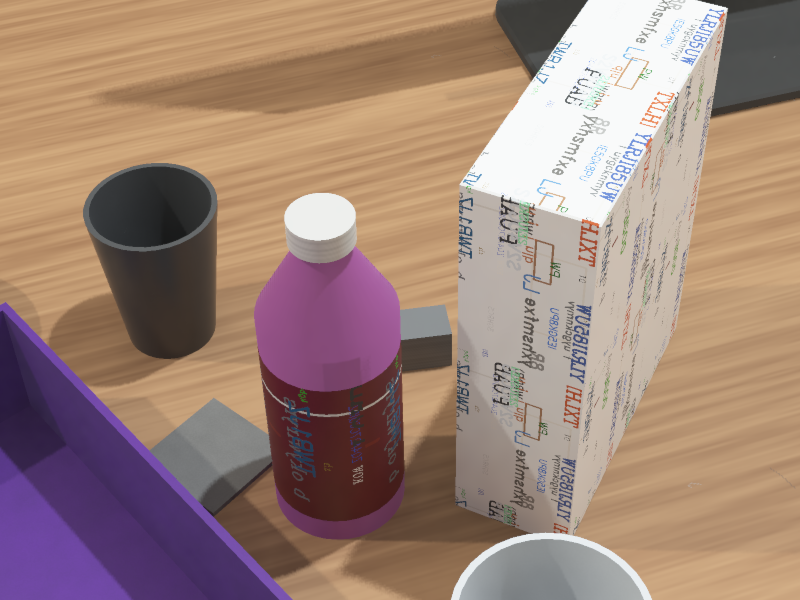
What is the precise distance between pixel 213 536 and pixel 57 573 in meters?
0.112

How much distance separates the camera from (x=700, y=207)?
2.949 ft

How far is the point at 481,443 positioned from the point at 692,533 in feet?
0.389

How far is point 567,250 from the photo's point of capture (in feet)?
1.941

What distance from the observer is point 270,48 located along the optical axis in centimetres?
102.3

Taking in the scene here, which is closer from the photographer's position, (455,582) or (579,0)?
(455,582)

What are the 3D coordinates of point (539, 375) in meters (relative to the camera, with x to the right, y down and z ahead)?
(0.061, 0.033, 0.649)

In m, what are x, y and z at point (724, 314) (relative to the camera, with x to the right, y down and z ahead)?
(0.182, 0.008, 0.835)

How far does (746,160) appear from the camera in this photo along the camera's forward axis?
0.929m

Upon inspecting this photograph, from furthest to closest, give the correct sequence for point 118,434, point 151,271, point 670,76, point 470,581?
point 151,271 → point 118,434 → point 670,76 → point 470,581

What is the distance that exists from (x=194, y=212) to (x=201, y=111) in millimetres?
187

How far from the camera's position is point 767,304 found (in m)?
0.840

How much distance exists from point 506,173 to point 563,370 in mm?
96

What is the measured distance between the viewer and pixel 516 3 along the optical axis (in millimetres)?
1039

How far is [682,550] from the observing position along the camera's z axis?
72.2cm

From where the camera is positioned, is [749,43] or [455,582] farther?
[749,43]

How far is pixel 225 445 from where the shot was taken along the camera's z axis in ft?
2.526
